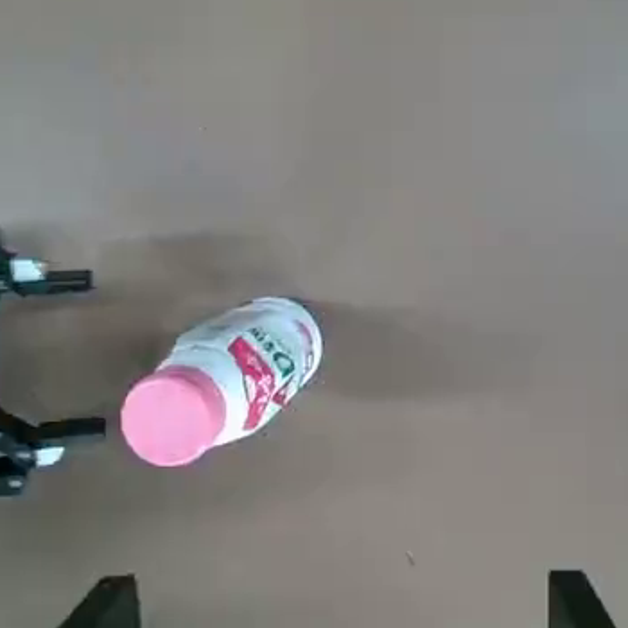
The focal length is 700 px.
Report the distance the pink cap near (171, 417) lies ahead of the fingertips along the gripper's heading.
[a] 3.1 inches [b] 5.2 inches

b

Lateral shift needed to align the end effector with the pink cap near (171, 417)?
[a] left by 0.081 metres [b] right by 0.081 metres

a

